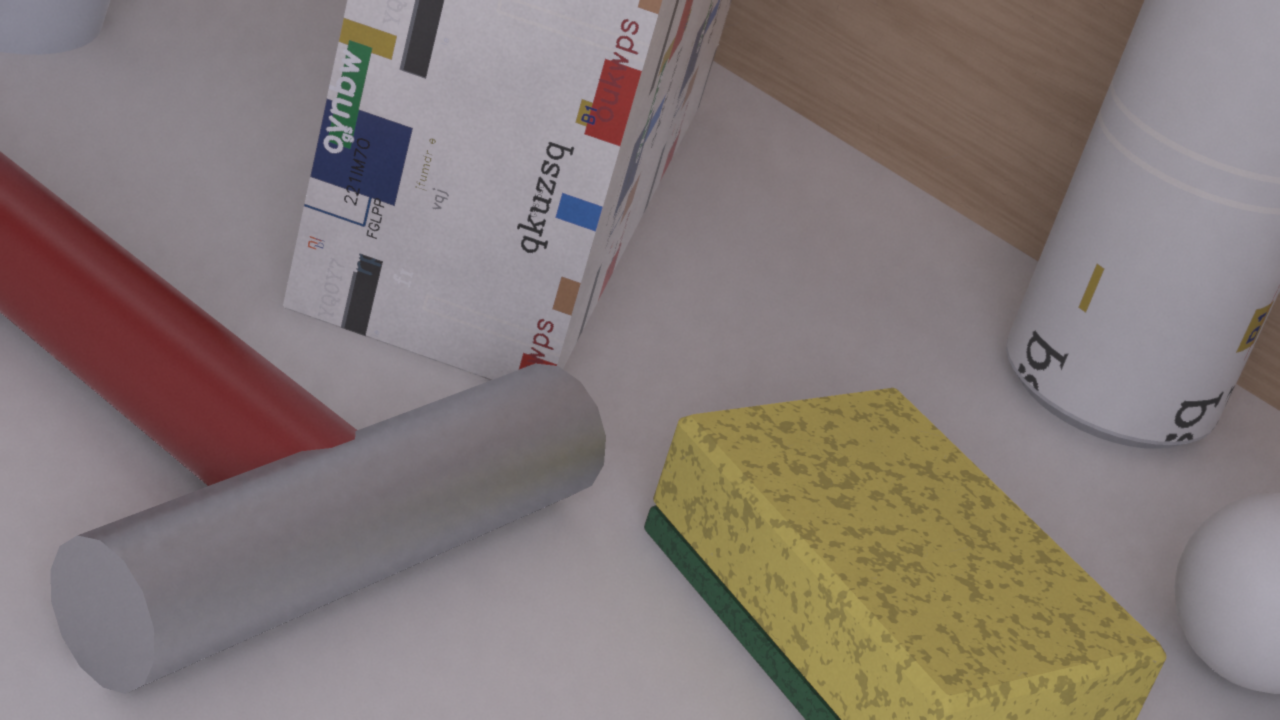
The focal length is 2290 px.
the hammer at pixel (275,453) range from camera: 40.6 centimetres
estimated depth of point (97,633): 37.3 centimetres
point (964,221) depth (from camera): 61.1 centimetres
depth of point (82,184): 50.9 centimetres
point (652,499) depth estimate: 46.3 centimetres
which nearer point (426,693) vs point (833,104): Point (426,693)
camera range to point (95,617): 37.2 centimetres
